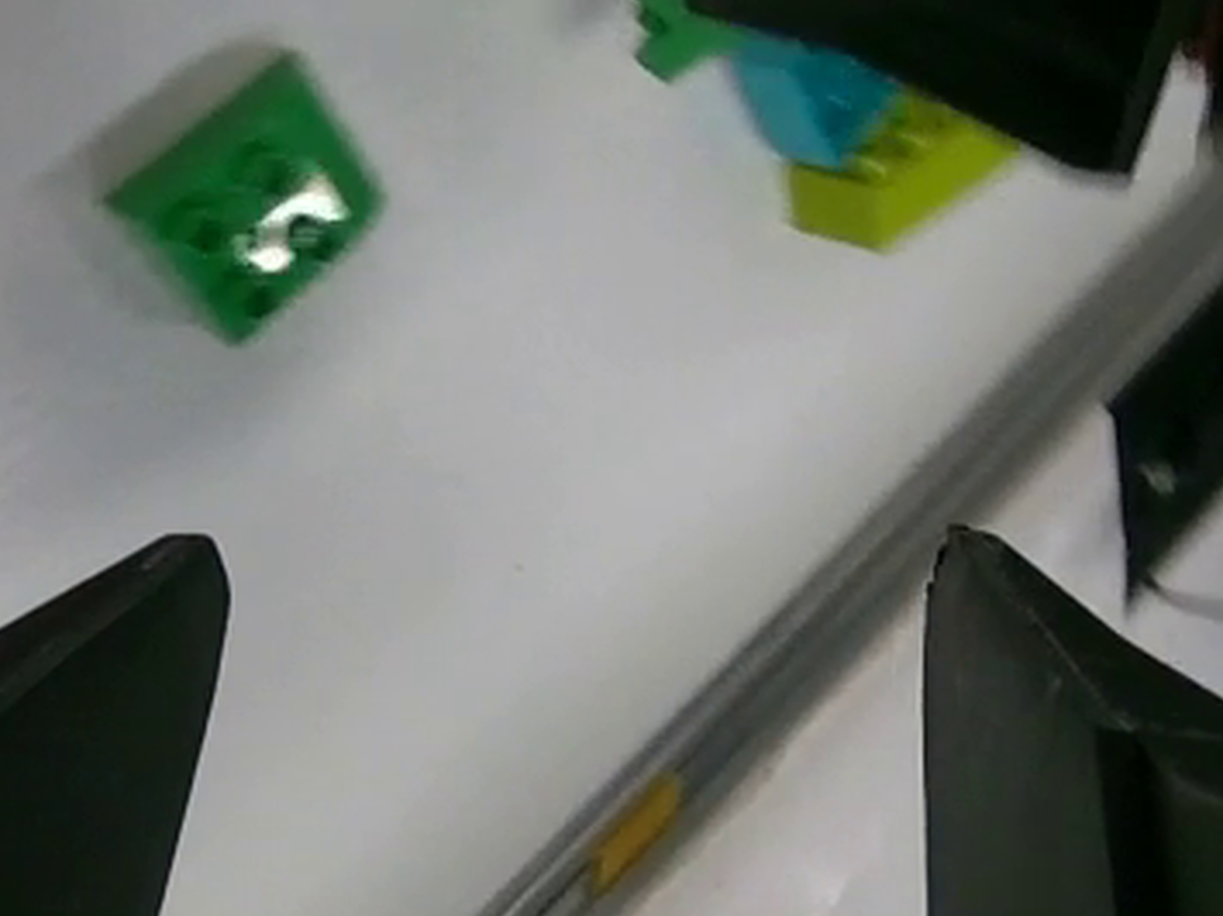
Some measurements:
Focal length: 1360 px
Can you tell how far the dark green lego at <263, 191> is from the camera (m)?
0.241 m

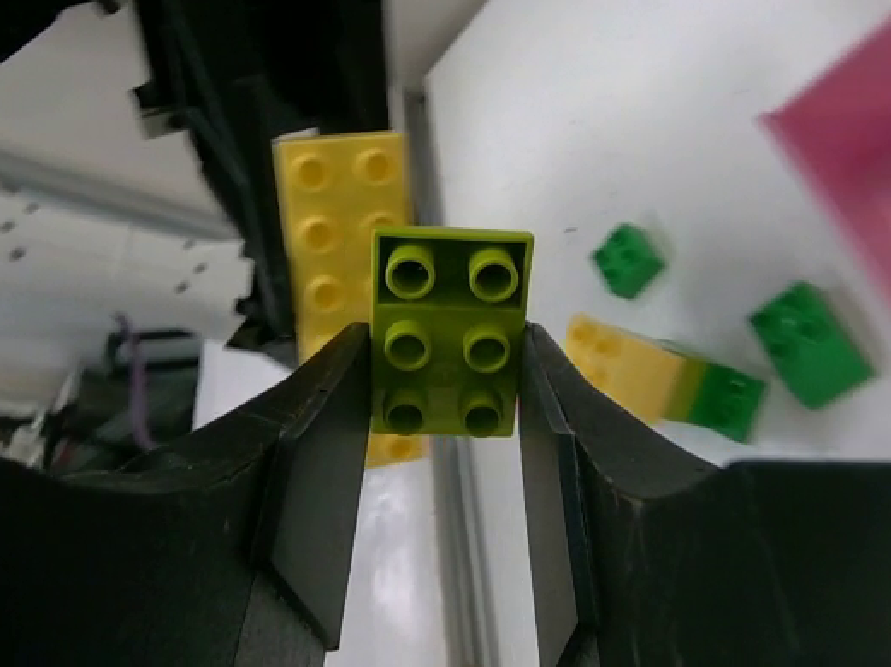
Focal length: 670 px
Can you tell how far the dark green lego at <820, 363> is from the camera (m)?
0.283 m

